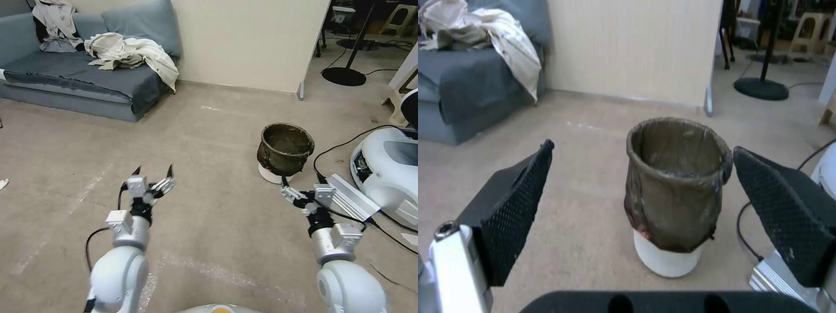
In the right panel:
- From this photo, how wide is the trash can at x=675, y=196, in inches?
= 9
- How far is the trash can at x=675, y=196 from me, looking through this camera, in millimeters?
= 455
